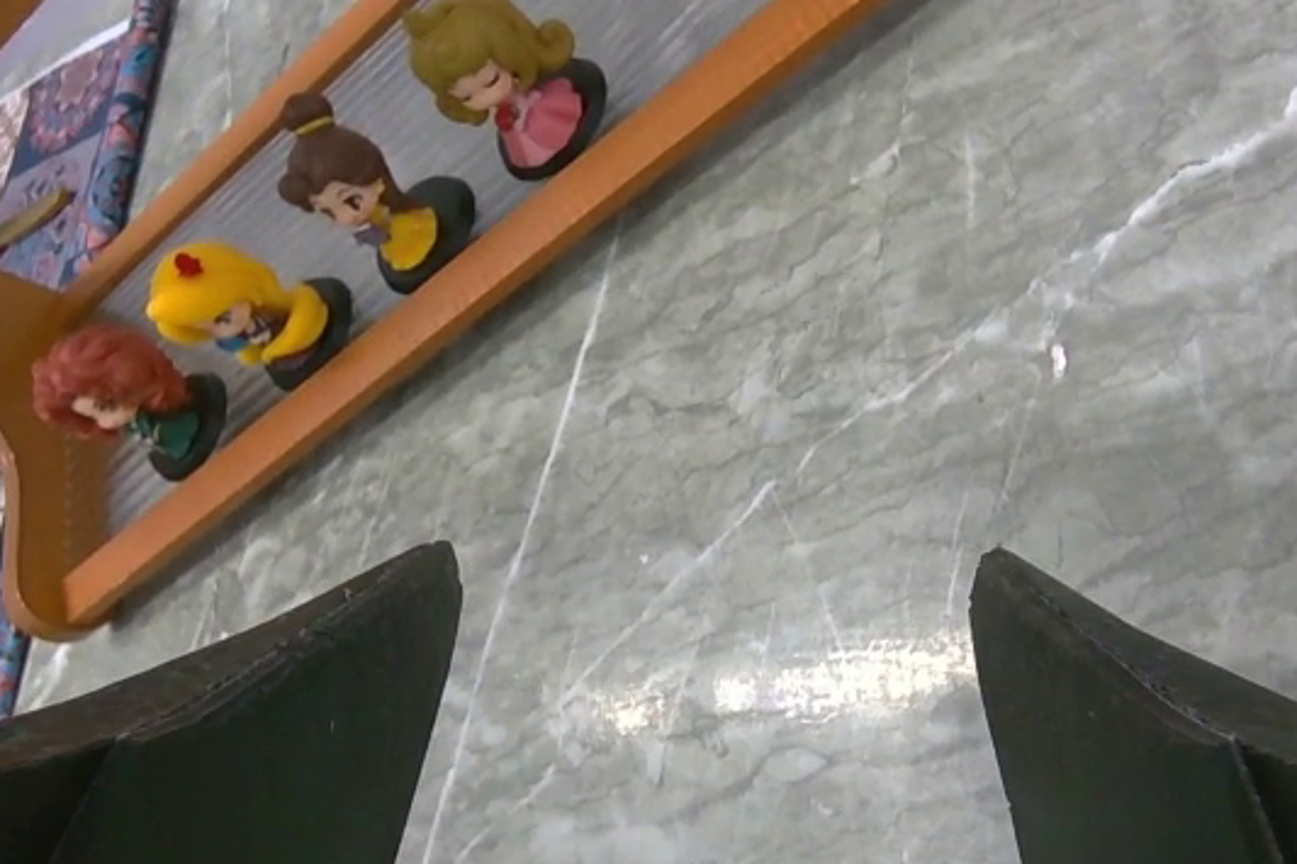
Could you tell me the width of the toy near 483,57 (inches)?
My estimate is 2.4 inches.
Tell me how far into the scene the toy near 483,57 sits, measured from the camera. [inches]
Around 11.1 inches.
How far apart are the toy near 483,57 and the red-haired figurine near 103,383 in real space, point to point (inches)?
Around 7.5 inches.
